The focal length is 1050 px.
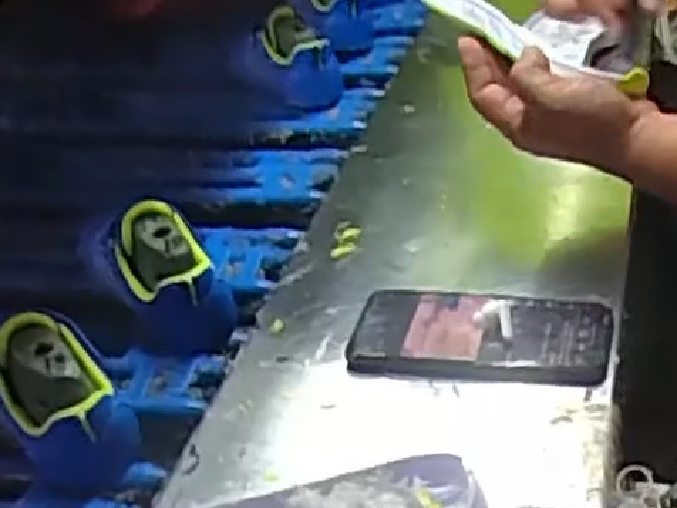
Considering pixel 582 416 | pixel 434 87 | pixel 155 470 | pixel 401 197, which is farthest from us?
pixel 434 87

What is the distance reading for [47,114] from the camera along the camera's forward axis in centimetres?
111.5

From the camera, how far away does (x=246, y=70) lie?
1090mm

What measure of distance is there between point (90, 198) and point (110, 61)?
0.731 ft

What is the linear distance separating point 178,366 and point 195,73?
1.497 ft

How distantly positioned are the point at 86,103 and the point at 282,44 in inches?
8.53

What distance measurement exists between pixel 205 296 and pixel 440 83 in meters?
0.371

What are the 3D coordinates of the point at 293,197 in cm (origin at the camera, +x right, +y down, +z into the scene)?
(-3.7, -4.9, 93.9)

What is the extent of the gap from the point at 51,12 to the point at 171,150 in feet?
0.696

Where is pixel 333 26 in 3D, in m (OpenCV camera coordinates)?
(-0.002, -0.240, 1.147)

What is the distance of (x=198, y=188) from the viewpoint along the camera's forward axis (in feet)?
3.189

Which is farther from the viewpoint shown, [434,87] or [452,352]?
[434,87]

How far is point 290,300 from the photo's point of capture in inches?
28.55

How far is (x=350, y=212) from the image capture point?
0.819m

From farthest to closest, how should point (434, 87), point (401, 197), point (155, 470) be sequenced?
1. point (434, 87)
2. point (401, 197)
3. point (155, 470)

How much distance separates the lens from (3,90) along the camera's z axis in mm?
1189

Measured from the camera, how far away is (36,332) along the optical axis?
654 mm

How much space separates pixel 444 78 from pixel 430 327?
425mm

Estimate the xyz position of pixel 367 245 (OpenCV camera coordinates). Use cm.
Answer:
(2.3, -0.6, 77.7)

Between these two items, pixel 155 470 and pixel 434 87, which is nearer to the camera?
pixel 155 470

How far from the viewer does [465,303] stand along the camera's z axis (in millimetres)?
668

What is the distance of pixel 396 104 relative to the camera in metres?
0.963
